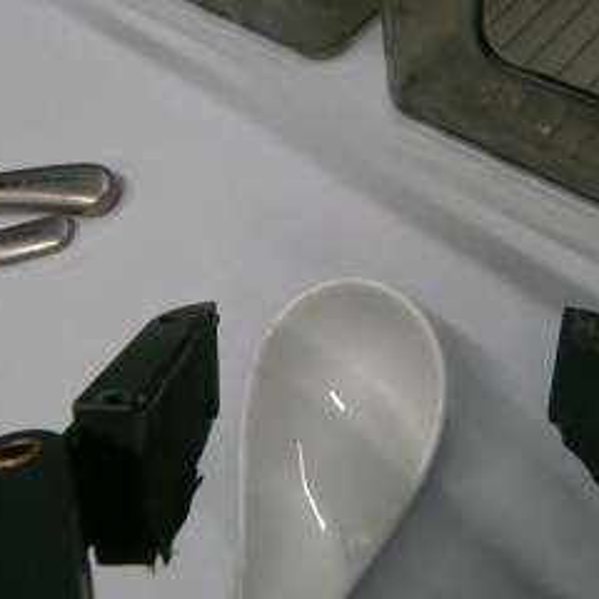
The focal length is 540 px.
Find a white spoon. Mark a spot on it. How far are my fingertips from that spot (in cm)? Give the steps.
Where the fingertips would meet: pixel (374, 331), depth ≈ 11.2 cm
White spoon: pixel (345, 405), depth ≈ 11.5 cm
Forward = object depth - fingertip depth = 11.5 - 11.2 = 0.3 cm
Right of the fingertips ≈ -0.6 cm
Down from the fingertips ≈ 1.6 cm
Total distance = √(forward² + right² + down²) = √(0.3² + (-0.6)² + 1.6²) = 1.7 cm
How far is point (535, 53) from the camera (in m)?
0.167
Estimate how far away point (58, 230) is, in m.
0.165
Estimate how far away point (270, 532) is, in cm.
11.0
